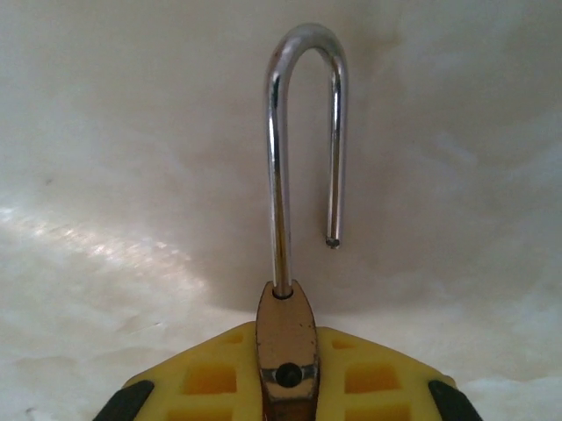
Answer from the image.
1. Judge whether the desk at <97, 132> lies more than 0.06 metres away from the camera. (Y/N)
Y.
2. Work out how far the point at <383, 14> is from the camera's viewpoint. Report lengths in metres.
Roughly 0.073 metres.
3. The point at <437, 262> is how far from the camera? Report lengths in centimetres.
Roughly 9.8 centimetres.
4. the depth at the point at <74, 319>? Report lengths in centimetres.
Roughly 10.1 centimetres.
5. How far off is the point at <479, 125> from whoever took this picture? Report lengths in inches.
Roughly 3.3 inches.
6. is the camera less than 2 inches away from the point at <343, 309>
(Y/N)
N.
